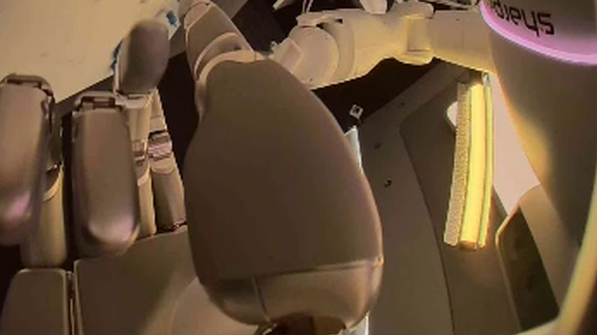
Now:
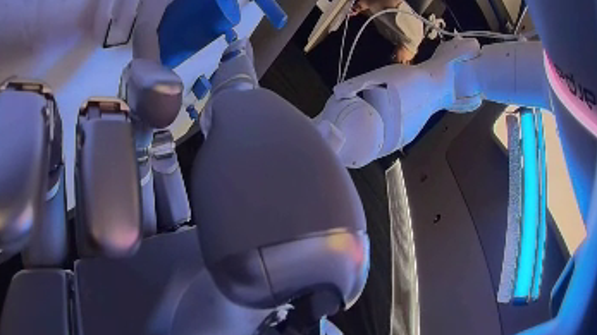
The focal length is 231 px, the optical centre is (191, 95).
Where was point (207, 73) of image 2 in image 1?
out of view
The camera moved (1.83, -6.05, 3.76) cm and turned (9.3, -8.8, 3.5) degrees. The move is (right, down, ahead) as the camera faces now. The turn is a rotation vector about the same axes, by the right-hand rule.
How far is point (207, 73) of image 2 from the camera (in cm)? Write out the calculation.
In image 1: out of view, so can't triangulate
Depth: about 29.6 cm
